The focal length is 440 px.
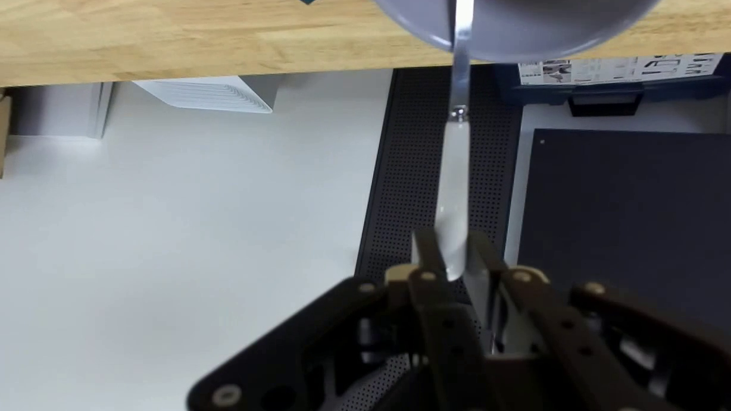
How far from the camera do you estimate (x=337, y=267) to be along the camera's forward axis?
1074mm

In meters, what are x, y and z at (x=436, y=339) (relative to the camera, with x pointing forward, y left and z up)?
(0.092, -0.015, -0.029)

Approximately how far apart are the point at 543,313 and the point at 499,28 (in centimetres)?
10.9

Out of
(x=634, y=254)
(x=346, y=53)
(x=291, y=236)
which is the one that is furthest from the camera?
(x=291, y=236)

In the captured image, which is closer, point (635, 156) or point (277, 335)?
point (277, 335)

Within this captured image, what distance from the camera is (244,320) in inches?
45.39

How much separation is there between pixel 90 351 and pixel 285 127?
91.1 centimetres

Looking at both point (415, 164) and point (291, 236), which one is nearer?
point (415, 164)

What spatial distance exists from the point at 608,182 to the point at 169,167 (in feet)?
3.98

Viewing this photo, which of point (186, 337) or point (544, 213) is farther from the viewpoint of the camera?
point (186, 337)

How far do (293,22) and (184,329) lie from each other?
1074 millimetres

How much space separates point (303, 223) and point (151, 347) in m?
0.59

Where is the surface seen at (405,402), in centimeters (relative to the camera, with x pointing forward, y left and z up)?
(8.4, -0.8, -3.8)

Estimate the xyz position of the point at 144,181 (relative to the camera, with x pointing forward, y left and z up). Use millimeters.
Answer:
(1417, 707, 78)

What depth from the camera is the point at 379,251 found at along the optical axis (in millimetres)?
1011

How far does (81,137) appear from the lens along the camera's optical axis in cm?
154.5

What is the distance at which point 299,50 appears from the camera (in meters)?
0.44

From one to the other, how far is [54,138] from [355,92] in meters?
1.22

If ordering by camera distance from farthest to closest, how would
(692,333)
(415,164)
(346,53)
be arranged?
(415,164) > (346,53) > (692,333)

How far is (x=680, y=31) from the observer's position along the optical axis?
0.31 m

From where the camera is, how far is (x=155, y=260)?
1321 millimetres

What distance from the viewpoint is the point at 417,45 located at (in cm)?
38.2

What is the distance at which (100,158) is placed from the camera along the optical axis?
5.025 feet
